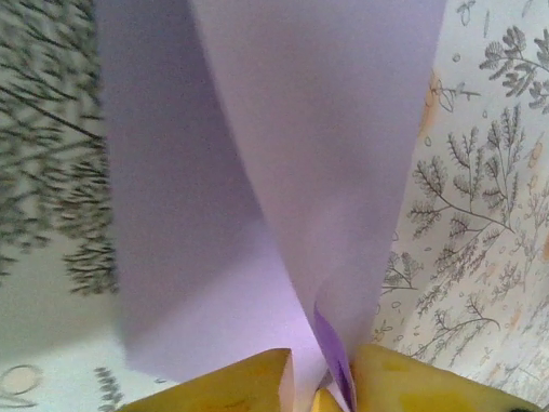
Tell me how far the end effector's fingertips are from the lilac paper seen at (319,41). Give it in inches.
roughly 3.1 in
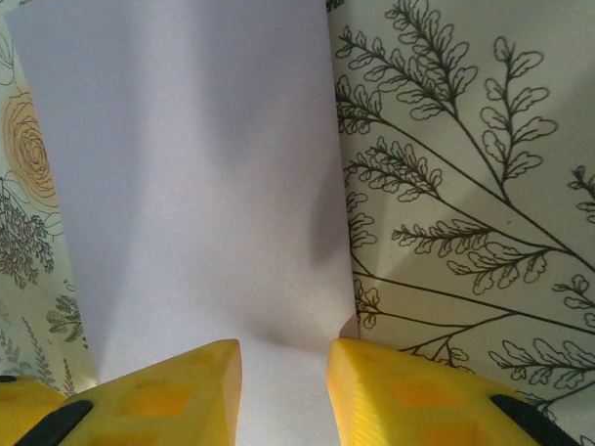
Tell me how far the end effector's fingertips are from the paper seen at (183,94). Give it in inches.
roughly 2.7 in
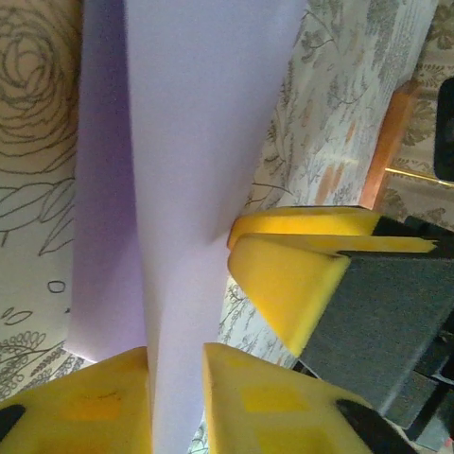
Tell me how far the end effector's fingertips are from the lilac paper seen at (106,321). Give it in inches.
roughly 1.0 in
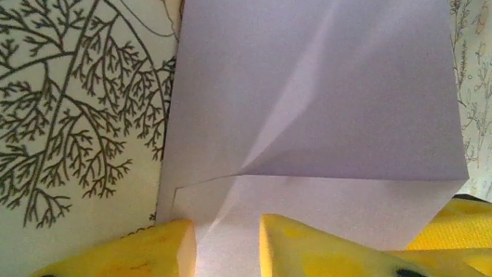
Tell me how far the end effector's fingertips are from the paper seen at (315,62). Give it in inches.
roughly 2.1 in
